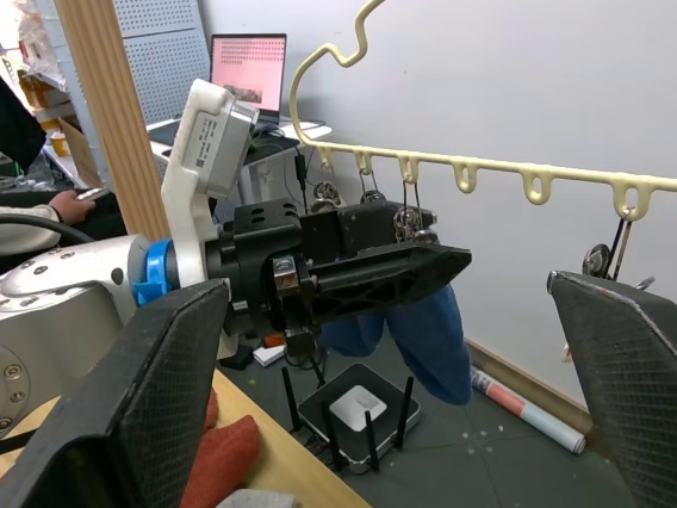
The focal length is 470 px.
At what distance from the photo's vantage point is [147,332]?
7.5 cm

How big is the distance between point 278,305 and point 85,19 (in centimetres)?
37.8

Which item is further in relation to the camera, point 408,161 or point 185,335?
point 408,161

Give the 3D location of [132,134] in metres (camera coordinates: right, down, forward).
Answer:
(-0.204, -0.119, 0.462)

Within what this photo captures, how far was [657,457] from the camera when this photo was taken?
70 millimetres

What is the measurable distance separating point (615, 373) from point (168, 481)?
0.08m

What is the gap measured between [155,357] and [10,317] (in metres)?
0.15

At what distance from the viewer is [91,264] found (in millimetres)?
202

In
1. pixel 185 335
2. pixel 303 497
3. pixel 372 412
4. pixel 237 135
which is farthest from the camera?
pixel 372 412

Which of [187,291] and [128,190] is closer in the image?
[187,291]

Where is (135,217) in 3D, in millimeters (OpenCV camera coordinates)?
(-215, -39, 496)

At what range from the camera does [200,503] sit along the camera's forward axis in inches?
13.70

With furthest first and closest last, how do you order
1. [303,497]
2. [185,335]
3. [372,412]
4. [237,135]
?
[372,412] → [303,497] → [237,135] → [185,335]

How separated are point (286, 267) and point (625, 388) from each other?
0.13 meters

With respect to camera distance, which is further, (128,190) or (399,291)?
(128,190)

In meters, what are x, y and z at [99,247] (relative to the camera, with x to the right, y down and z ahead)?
(-0.107, -0.003, 0.211)

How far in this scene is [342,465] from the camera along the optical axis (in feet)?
3.32

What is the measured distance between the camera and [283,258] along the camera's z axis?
19.3 cm

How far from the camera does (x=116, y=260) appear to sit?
201mm

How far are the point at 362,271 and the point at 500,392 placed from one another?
108.1cm

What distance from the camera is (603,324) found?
0.09 metres

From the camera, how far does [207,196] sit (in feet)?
0.64

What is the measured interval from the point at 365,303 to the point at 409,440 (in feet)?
3.27
